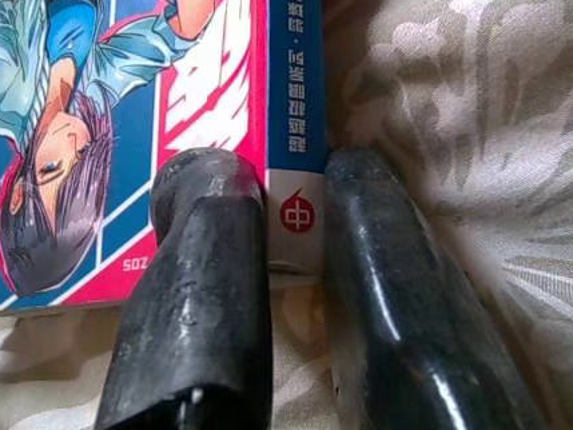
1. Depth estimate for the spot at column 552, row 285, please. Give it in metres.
around 0.087 m
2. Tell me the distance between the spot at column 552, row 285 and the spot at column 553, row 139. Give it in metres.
around 0.024 m
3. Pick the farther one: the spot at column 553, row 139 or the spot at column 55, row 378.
the spot at column 55, row 378
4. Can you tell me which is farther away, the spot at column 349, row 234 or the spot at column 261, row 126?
the spot at column 261, row 126
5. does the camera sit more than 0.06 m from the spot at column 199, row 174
yep
